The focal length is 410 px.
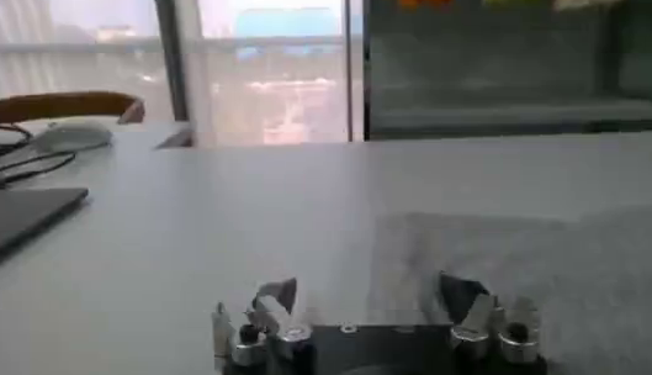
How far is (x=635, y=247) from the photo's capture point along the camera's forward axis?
0.276 m

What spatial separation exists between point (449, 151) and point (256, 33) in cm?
129.3

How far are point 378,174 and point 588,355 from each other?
296 mm

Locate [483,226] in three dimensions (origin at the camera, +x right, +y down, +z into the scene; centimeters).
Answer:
(12.7, 3.1, 32.0)

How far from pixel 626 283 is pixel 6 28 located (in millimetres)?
2105

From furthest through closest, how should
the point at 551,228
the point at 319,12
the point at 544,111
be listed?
the point at 319,12 → the point at 544,111 → the point at 551,228

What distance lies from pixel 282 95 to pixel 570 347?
5.225ft

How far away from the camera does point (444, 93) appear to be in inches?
53.99

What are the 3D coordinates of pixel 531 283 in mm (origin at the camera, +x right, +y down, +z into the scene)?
(127, 59, 243)

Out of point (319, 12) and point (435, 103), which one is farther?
point (319, 12)

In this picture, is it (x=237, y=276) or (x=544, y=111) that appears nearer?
(x=237, y=276)

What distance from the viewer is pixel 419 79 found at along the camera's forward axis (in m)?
1.458

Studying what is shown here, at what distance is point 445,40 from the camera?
1413mm

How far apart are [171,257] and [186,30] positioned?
1552 millimetres

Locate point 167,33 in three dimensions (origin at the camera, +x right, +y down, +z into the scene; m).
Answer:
(-0.621, -0.601, 1.621)

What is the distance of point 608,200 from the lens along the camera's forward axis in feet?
1.175

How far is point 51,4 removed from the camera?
160.7 cm

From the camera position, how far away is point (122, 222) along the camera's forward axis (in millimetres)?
359

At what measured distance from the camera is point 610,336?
0.196 m

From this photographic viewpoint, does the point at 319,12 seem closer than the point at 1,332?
No

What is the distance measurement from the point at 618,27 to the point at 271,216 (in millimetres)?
1573

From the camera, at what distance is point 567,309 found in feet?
0.713

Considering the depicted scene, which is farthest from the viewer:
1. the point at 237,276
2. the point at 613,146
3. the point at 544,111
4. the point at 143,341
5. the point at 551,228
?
the point at 544,111
